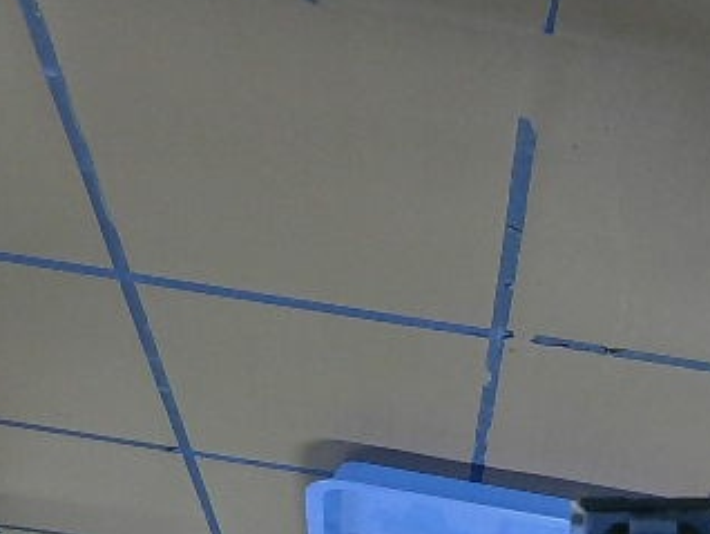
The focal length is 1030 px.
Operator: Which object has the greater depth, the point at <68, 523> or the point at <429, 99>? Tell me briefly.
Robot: The point at <68, 523>, by depth.
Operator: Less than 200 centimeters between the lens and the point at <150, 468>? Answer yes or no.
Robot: yes
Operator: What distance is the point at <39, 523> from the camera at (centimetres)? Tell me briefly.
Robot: Close to 106.9 centimeters.
